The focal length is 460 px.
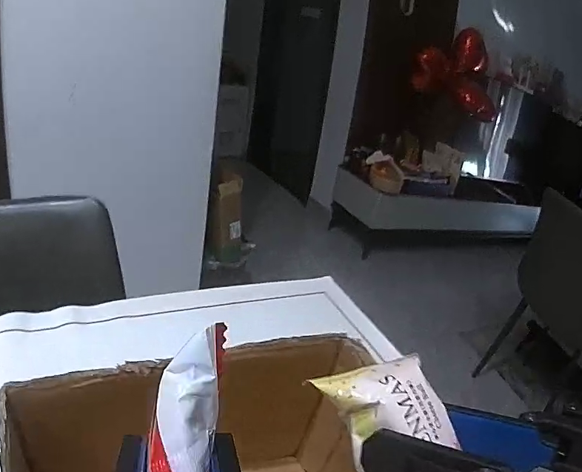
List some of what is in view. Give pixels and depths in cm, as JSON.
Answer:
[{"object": "red-and-white snack packet", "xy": [186, 422], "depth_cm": 11.4}]

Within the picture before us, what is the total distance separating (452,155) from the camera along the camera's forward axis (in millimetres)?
2561

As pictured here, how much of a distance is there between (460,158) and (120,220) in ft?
6.721

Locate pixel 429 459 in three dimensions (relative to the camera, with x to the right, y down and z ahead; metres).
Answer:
(0.044, 0.061, 0.117)

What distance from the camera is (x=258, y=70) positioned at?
3398 millimetres

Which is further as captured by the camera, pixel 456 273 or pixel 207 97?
pixel 456 273

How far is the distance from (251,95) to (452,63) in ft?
5.300

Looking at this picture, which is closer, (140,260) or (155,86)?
(155,86)

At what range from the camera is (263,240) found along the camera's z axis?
2.391 metres

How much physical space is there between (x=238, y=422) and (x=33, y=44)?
1.077 metres

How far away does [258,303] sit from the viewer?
1.951 feet

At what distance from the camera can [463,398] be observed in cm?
161.0

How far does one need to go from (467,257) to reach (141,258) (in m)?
2.182

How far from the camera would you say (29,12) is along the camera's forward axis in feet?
2.974

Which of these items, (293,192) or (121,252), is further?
(293,192)

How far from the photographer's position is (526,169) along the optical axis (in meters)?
3.349

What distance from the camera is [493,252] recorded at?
3.058 m

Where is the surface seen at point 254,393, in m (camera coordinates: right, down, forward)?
(-0.023, 0.107, 0.297)
